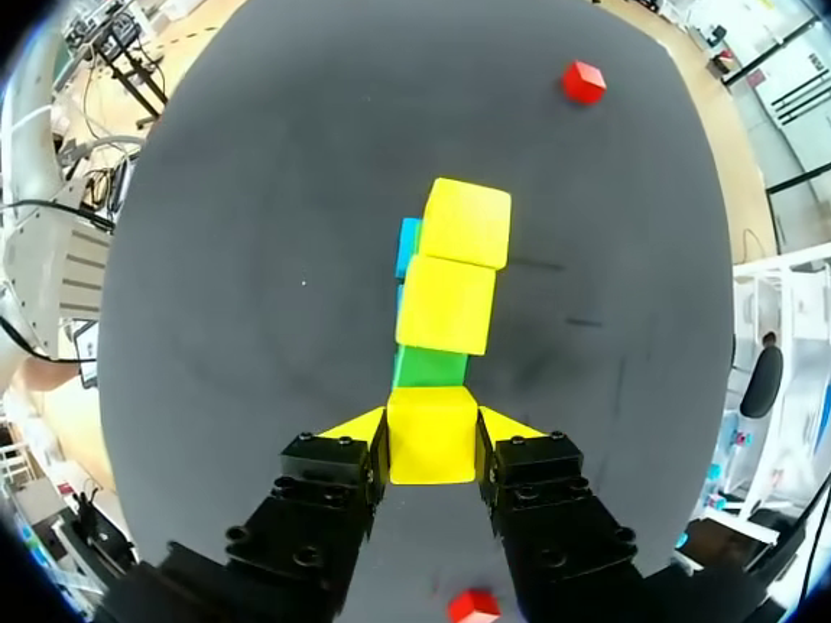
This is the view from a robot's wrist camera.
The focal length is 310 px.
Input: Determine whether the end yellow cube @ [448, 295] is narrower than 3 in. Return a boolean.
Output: true
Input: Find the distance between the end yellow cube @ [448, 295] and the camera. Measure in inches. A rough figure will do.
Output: 4 in
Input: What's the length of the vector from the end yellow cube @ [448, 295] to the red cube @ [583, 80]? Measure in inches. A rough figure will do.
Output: 10 in
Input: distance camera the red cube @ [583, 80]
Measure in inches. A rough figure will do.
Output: 8 in
